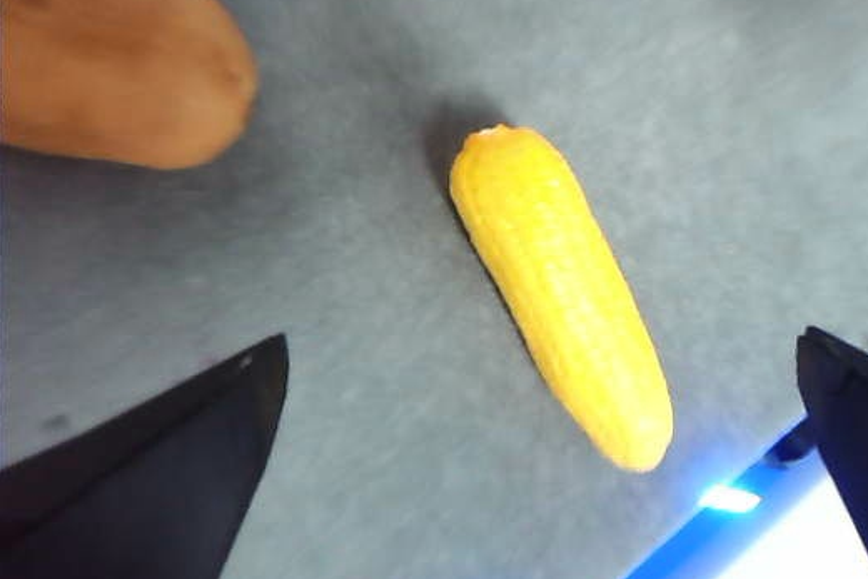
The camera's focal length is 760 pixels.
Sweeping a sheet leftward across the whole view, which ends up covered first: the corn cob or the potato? the corn cob
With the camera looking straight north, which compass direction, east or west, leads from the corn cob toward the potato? west
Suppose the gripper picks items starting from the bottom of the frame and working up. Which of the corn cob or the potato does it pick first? the corn cob
